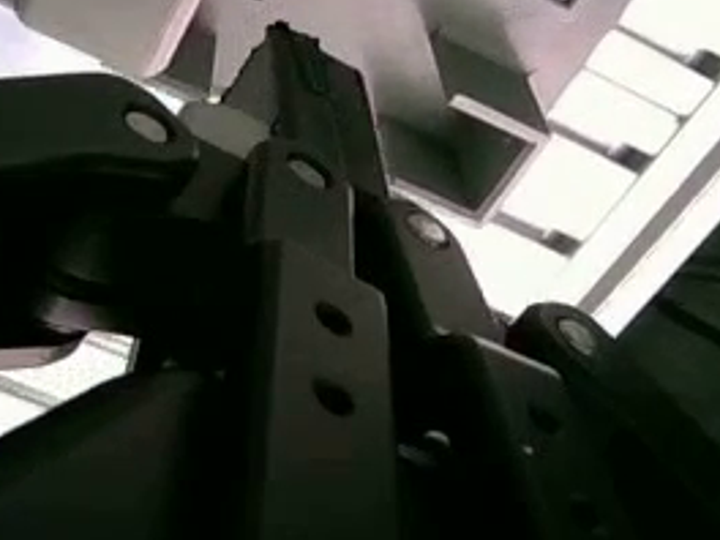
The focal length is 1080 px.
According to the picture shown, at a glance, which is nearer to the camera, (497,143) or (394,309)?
(394,309)

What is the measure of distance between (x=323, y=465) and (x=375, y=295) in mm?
27

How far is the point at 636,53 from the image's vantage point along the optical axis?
0.35 m

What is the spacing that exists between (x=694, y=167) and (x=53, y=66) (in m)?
0.22

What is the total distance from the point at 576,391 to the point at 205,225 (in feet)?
0.14

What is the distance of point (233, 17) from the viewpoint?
0.32 meters

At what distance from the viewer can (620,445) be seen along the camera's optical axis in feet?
0.37

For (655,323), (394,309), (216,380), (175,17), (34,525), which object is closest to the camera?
(34,525)

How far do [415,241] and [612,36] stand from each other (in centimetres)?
24.5

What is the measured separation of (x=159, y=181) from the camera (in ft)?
0.36

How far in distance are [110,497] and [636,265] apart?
350 millimetres

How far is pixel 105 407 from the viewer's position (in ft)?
0.27

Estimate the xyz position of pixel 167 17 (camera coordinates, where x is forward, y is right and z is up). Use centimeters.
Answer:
(17.9, -3.3, 4.3)

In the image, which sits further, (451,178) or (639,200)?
(639,200)

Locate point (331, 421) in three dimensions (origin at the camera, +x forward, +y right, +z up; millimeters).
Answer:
(83, -2, -11)

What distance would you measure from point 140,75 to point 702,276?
4.217ft

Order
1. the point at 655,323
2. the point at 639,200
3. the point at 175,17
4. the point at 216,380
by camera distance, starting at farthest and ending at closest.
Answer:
the point at 655,323, the point at 639,200, the point at 175,17, the point at 216,380

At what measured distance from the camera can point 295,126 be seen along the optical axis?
136 mm

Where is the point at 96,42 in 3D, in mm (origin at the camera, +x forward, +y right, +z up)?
(181, -46, 39)

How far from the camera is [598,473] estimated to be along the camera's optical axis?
0.10m

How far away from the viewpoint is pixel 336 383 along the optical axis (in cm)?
8.8

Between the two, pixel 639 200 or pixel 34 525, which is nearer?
pixel 34 525

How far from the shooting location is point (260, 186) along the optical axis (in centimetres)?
11.3
